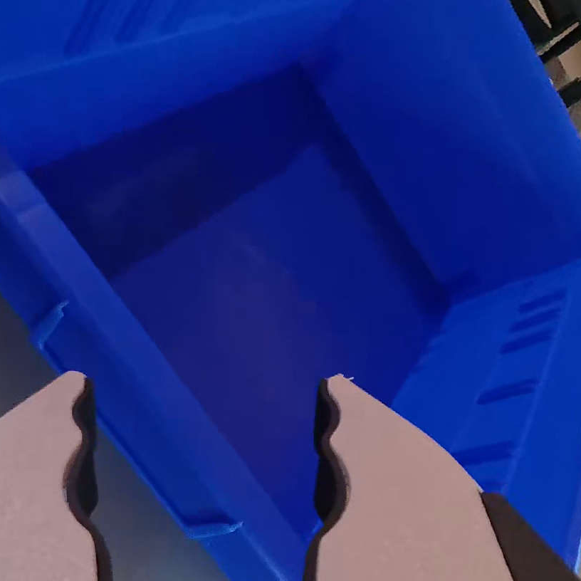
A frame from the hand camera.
(1) Report the depth value at the spot at pixel (4, 569).
[A] 3.5cm [B] 6.6cm
Solution: B
(2) Of the two, the spot at pixel (146, 201) and the spot at pixel (275, 137), which is closest to the camera?
[A] the spot at pixel (275, 137) [B] the spot at pixel (146, 201)
Solution: B
(3) Say whether the spot at pixel (82, 305) is located less than 10cm from the camera that shot this.
[A] Yes [B] No
Solution: B
